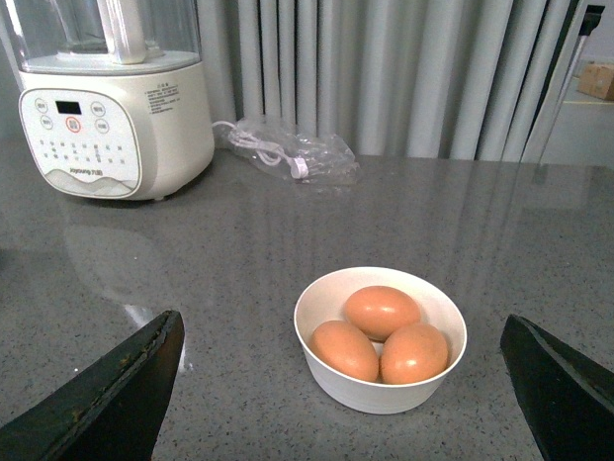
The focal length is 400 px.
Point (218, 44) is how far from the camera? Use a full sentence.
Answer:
Measured from the camera, point (218, 44) is 63 centimeters away.
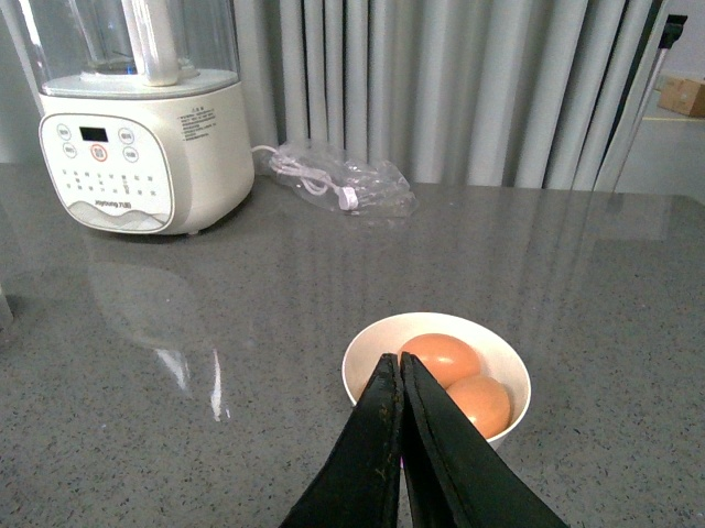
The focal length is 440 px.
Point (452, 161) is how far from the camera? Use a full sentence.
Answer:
Measured from the camera, point (452, 161) is 71 centimeters away.
